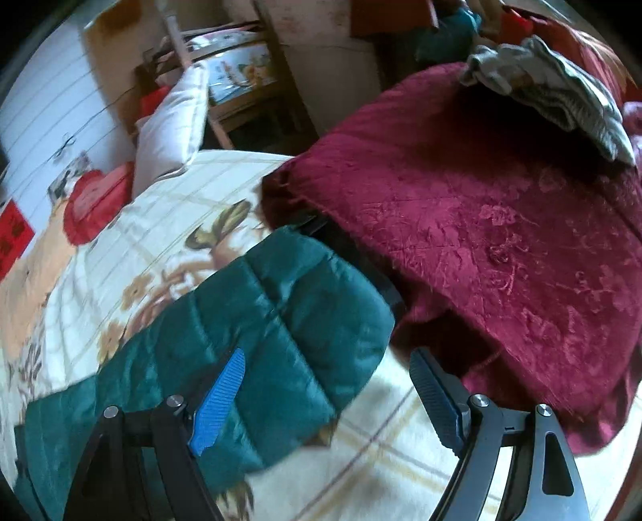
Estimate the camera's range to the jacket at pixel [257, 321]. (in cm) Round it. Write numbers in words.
fourteen centimetres
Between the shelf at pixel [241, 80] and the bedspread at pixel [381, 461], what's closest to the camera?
the bedspread
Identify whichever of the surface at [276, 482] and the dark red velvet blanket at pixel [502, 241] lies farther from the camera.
the dark red velvet blanket at pixel [502, 241]
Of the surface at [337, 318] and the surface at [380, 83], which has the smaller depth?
the surface at [337, 318]
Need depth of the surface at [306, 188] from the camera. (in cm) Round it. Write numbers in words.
twenty-four centimetres
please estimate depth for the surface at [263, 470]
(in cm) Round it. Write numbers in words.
eleven centimetres
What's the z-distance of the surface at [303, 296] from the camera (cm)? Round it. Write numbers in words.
fifteen centimetres
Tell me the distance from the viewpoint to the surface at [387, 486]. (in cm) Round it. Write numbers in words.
ten centimetres
